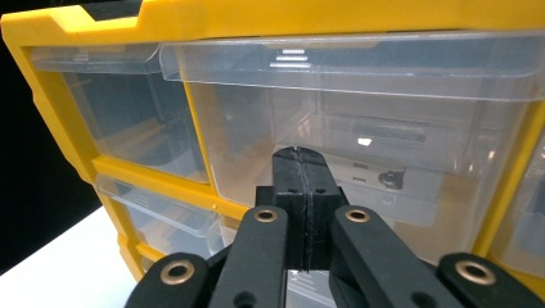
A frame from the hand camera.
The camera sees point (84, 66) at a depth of 14 cm.
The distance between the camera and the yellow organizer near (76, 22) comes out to 14 cm.
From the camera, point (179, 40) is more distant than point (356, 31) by 3 cm.
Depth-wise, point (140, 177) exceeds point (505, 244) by 11 cm.
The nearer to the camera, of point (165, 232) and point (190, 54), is point (190, 54).
